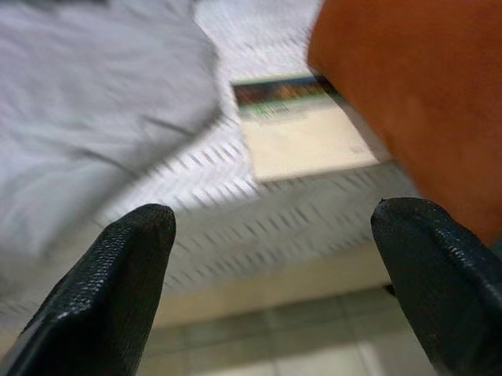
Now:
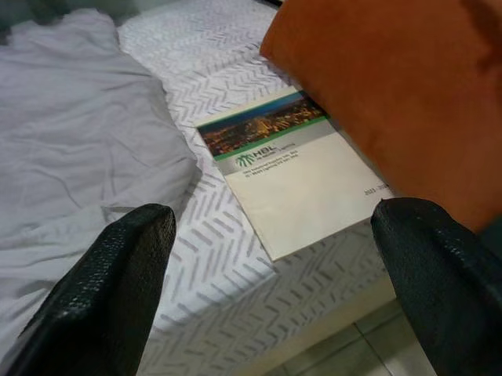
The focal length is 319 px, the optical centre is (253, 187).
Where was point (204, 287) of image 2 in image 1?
[199, 192]
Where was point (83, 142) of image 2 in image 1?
[142, 79]
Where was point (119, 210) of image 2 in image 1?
[152, 121]
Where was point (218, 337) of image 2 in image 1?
[203, 240]
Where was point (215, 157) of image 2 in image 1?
[239, 108]
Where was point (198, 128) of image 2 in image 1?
[233, 86]
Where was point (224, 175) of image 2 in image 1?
[241, 121]
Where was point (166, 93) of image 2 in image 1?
[219, 59]
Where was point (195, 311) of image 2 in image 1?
[188, 207]
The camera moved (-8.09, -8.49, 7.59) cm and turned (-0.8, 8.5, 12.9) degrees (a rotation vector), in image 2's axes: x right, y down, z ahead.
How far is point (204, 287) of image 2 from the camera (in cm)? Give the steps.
In image 1: (199, 192)
Lens distortion: small
Corrected for the turn = (199, 192) rotated by (0.8, -8.5, -12.9) degrees = (151, 205)
Parallax in y = 205 - 287 = -82 px
Pixels from centre = 205 - 187 = 18 px
Depth = (focal length * move down - pixels from centre * move ahead) / parallax = (319 * (-8.49) - 18 * 7.59) / (-82) = (-2708.31 - 136.62) / (-82) = -2844.93 / (-82) = 34.7 cm
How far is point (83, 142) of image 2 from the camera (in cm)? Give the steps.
In image 1: (142, 79)
Lens distortion: small
Corrected for the turn = (142, 79) rotated by (0.8, -8.5, -12.9) degrees = (61, 101)
Parallax in y = 101 - 142 = -41 px
Pixels from centre = 101 - 187 = -86 px
Depth = (focal length * move down - pixels from centre * move ahead) / parallax = (319 * (-8.49) - (-86) * 7.59) / (-41) = (-2708.31 - (-652.74)) / (-41) = -2055.57 / (-41) = 50.1 cm
